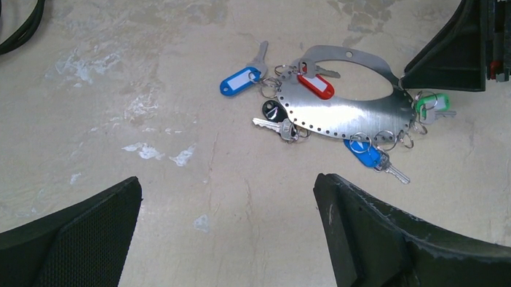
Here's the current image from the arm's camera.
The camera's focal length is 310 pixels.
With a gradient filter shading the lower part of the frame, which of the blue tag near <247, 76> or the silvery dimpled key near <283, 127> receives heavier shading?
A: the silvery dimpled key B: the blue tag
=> A
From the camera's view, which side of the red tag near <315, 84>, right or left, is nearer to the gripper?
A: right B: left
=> B
